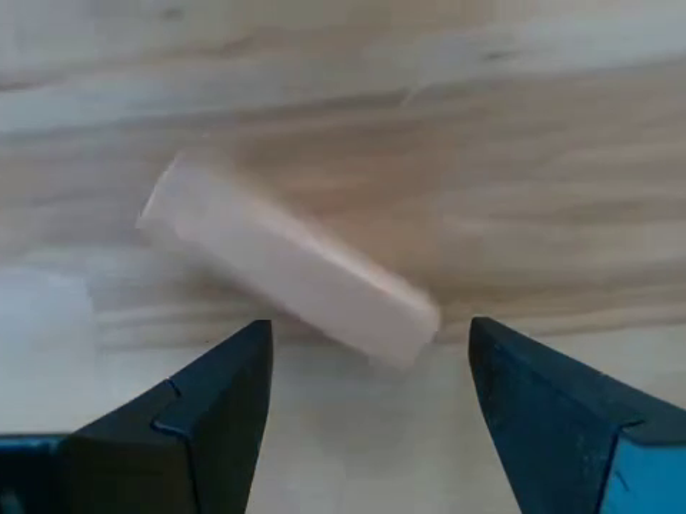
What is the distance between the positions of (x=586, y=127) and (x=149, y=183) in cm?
11.3

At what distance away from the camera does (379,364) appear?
0.125 metres

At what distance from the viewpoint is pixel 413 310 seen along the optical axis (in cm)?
11.7

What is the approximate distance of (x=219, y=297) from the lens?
0.125m

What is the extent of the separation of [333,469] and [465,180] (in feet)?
0.284

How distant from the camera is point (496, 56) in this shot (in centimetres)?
11.4

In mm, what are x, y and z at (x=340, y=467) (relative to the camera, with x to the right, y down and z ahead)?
(-1, 59, 129)

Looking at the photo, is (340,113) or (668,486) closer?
(668,486)

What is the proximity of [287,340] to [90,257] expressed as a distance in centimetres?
5.9

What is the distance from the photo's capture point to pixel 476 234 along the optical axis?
12.0 centimetres

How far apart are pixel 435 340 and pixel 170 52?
102 mm

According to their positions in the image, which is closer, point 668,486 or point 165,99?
point 668,486

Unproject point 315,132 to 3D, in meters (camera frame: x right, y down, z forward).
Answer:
(-0.007, -0.032, 0.118)

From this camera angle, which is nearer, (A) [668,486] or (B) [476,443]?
(A) [668,486]

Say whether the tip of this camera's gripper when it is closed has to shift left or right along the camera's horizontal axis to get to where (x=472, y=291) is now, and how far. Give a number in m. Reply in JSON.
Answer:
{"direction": "right", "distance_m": 0.026}

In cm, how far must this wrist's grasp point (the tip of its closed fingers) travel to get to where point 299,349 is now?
2.6

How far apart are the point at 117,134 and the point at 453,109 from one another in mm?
87

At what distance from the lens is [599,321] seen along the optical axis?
121 mm

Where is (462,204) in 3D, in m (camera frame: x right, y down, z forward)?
(0.030, -0.013, 0.119)

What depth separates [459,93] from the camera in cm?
11.6

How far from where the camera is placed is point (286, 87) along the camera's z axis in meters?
0.117

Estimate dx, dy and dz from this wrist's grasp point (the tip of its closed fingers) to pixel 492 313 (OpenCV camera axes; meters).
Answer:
(0.031, -0.004, 0.013)

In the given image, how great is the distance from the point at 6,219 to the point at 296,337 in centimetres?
8.7

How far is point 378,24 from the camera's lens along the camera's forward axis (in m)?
0.115

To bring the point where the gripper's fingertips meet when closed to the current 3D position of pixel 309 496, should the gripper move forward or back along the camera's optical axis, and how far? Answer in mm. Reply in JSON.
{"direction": "forward", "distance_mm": 21}
